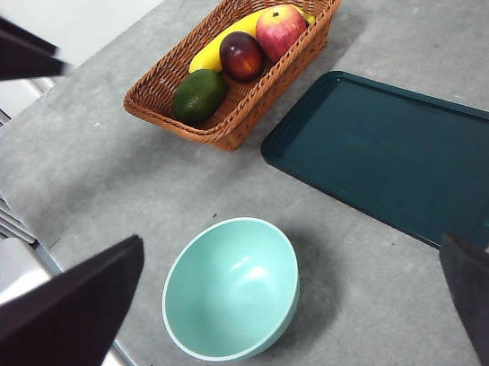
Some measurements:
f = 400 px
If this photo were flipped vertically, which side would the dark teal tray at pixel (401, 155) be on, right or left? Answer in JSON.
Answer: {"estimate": "right"}
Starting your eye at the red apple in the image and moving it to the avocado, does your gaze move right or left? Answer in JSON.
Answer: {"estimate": "left"}
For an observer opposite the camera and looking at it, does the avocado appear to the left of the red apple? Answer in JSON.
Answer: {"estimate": "no"}
